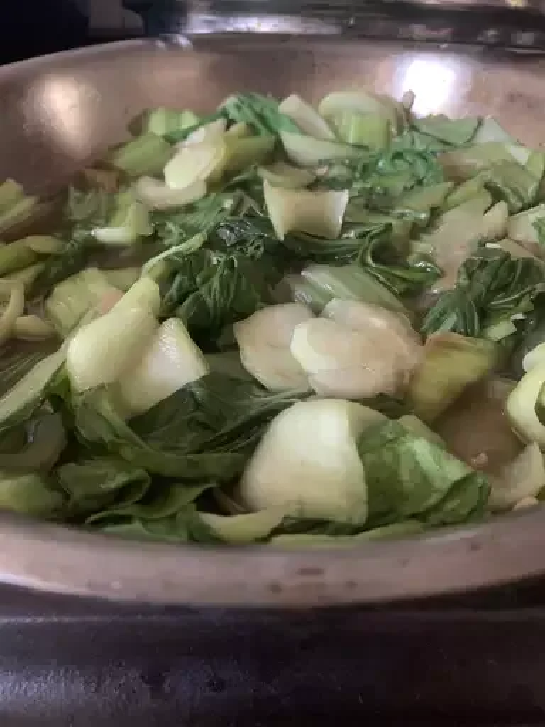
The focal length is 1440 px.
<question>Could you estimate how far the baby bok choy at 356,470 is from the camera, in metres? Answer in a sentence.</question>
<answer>The range from the camera to the baby bok choy at 356,470 is 0.478 m.</answer>
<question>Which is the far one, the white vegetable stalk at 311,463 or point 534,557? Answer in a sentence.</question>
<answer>From the camera's viewpoint, the farther of the white vegetable stalk at 311,463 and point 534,557 is the white vegetable stalk at 311,463.</answer>
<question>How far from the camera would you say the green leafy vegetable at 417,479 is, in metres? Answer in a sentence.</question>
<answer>Looking through the camera, the green leafy vegetable at 417,479 is about 0.484 m away.</answer>
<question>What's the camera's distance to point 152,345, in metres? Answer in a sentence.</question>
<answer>Point 152,345 is at a depth of 0.553 m.</answer>
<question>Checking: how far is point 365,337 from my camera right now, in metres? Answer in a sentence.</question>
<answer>The distance from the camera to point 365,337 is 0.567 m.</answer>
